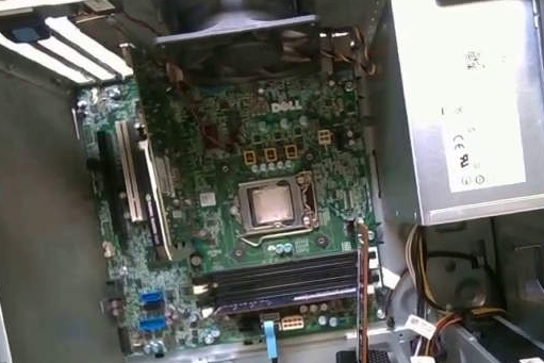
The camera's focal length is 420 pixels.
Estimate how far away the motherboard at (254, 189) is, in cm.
37.4
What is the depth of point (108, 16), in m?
0.25
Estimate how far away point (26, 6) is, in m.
0.21
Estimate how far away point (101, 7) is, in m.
0.22
